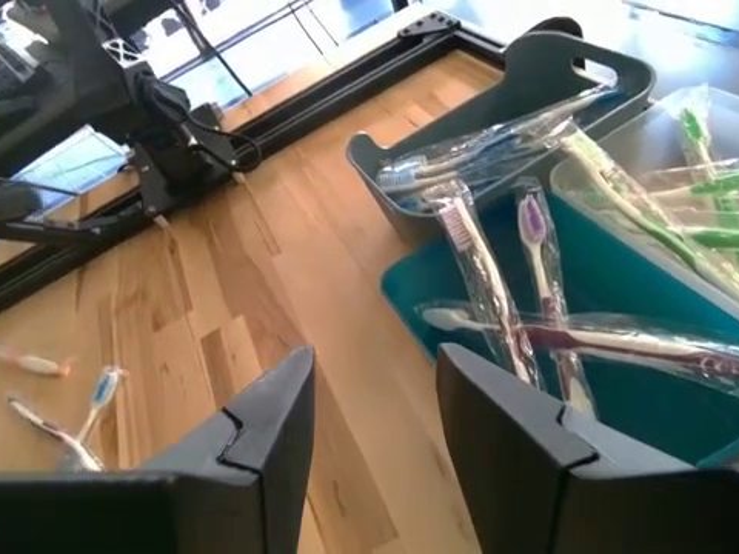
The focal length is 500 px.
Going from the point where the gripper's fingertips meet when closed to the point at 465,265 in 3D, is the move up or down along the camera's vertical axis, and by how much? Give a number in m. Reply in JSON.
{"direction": "up", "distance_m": 0.025}

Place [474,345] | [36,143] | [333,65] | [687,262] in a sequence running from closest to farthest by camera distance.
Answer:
[687,262], [474,345], [333,65], [36,143]

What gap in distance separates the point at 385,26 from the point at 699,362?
0.620 m

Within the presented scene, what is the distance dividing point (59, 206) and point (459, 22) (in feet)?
2.008

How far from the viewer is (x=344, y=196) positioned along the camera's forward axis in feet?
1.648

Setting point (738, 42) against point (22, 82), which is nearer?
point (22, 82)

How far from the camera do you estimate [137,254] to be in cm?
55.5

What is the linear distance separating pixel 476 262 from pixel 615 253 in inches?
2.98

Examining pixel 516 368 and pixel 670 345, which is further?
pixel 516 368

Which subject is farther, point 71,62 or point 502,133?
point 71,62

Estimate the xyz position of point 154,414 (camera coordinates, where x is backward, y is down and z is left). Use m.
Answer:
(-0.394, 0.112, 0.175)

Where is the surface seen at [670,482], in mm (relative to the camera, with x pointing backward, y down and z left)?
(-45, 18, -26)

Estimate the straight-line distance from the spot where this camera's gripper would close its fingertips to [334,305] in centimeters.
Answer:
30.3

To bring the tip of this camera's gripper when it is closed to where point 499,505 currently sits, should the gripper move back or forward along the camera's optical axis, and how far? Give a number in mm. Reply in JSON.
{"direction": "back", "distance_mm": 32}

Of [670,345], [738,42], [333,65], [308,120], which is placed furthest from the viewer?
[738,42]

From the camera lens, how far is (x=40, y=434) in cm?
41.9

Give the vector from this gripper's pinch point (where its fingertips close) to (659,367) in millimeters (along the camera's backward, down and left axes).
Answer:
(-137, 25, -135)

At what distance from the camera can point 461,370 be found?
91mm

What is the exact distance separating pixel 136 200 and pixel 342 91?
29.5 cm

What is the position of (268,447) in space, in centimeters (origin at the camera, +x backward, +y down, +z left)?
(-6.1, 2.1, 1.3)

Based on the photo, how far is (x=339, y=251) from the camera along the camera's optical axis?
452 mm

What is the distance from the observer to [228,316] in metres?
0.442

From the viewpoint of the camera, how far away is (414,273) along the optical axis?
0.333 m

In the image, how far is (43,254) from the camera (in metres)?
0.593

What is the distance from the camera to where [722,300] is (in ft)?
0.803

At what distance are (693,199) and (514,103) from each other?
0.639ft

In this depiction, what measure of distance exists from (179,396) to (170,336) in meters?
0.072
